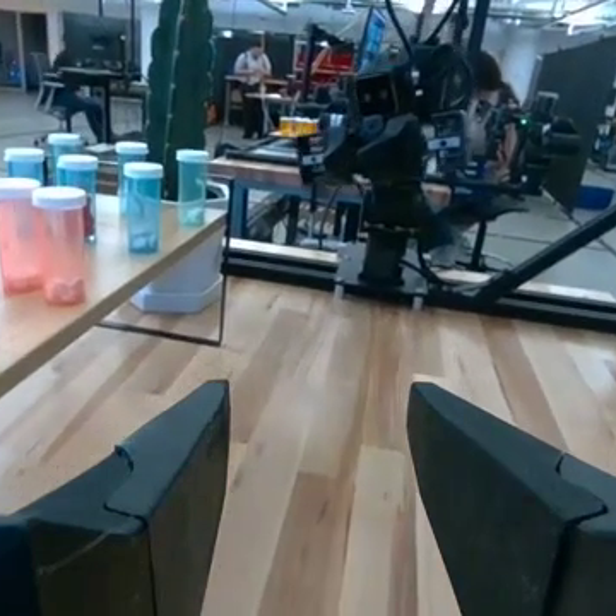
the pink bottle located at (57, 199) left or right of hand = left
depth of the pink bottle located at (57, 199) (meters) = 0.28
